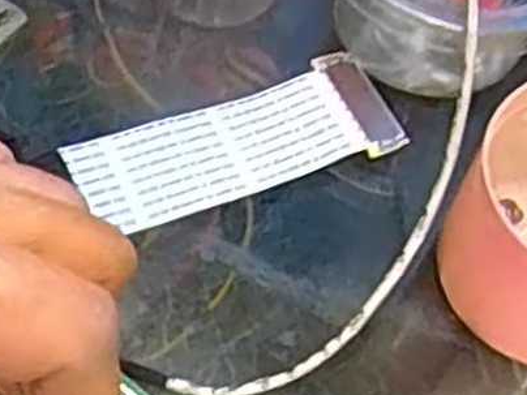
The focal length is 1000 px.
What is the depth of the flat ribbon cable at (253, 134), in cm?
29.8
